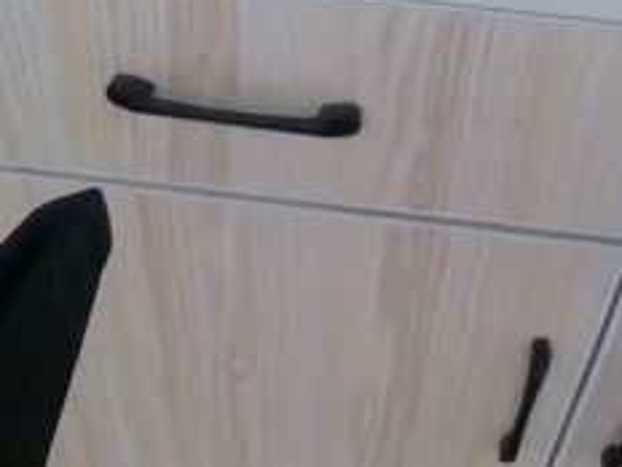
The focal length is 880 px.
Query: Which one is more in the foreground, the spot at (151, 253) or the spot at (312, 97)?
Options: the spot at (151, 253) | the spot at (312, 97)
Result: the spot at (312, 97)
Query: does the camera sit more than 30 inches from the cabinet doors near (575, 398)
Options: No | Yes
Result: No
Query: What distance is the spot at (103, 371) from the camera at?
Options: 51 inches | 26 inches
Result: 26 inches
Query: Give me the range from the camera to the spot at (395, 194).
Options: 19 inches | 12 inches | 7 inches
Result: 19 inches
